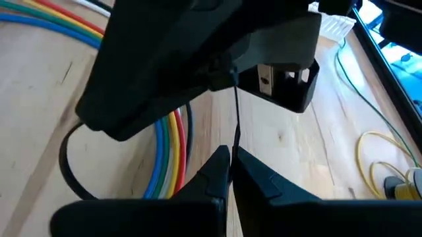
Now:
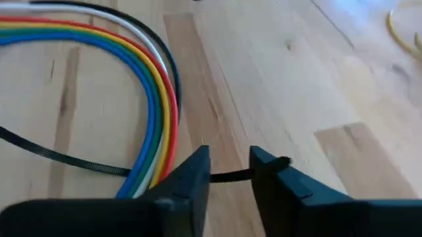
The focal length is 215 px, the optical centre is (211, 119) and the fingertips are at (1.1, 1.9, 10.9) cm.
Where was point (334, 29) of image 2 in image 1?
[319, 134]
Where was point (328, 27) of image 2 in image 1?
[315, 130]
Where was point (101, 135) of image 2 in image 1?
[91, 163]
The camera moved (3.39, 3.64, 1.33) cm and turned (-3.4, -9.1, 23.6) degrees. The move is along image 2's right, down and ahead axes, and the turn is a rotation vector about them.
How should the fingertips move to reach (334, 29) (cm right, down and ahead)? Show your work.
Match in image 1: (319, 134)
Lens distortion: small
Corrected for the turn = (319, 134) rotated by (3.4, 9.1, -23.6) degrees = (359, 66)
Shift in y = 66 - 29 = 37 px
Pixels from centre = 66 - 119 = -53 px
Depth = (focal length * move down - pixels from centre * move ahead) / shift = (215 * 3.64 - (-53) * 1.33) / 37 = (782.6 - (-70.49)) / 37 = 853.09 / 37 = 23.1 cm
Right of the camera: about 13.4 cm
Down from the camera: about -9.8 cm
From the fingertips = (right, down, depth) - fingertips = (13.4, -9.8, 23.1) - (1.1, 1.9, 10.9) = (12.3, -11.7, 12.2) cm
Would the fingertips close on that exact spot? no
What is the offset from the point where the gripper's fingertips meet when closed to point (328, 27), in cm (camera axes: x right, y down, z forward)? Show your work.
Match in image 1: (315, 130)
Lens distortion: small
Corrected for the turn = (315, 130) rotated by (3.4, 9.1, -23.6) degrees = (353, 64)
Shift in y = 64 - 27 = 37 px
Pixels from centre = 64 - 119 = -55 px
Depth = (focal length * move down - pixels from centre * move ahead) / shift = (215 * 3.64 - (-55) * 1.33) / 37 = (782.6 - (-73.15)) / 37 = 855.75 / 37 = 23.1 cm
Right of the camera: about 12.7 cm
Down from the camera: about -10.0 cm
From the fingertips = (right, down, depth) - fingertips = (12.7, -10.0, 23.1) - (1.1, 1.9, 10.9) = (11.6, -11.9, 12.2) cm
Would the fingertips close on that exact spot? no
